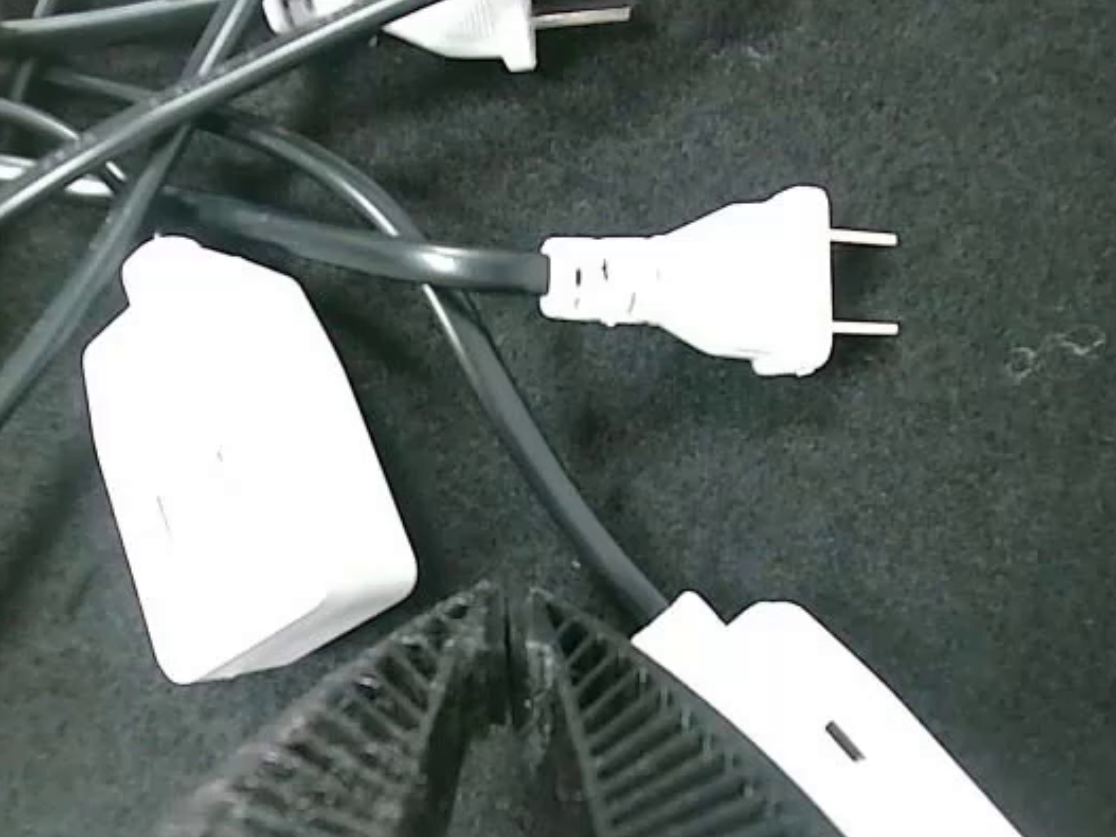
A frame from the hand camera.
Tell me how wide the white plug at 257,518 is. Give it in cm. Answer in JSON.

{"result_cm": 3.1}

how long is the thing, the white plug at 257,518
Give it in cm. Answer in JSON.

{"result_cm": 5.5}

